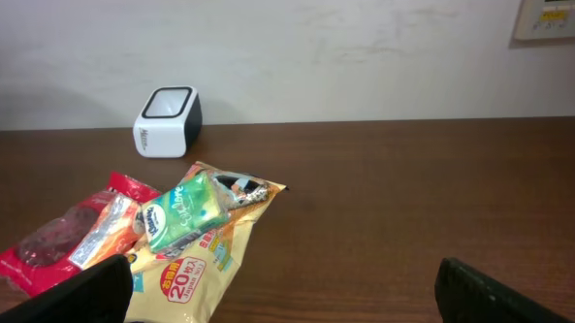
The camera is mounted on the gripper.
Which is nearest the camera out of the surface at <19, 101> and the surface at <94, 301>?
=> The surface at <94, 301>.
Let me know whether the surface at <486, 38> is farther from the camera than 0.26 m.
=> Yes.
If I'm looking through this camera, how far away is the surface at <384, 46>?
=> 0.552 m.
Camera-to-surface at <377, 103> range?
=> 0.605 m.
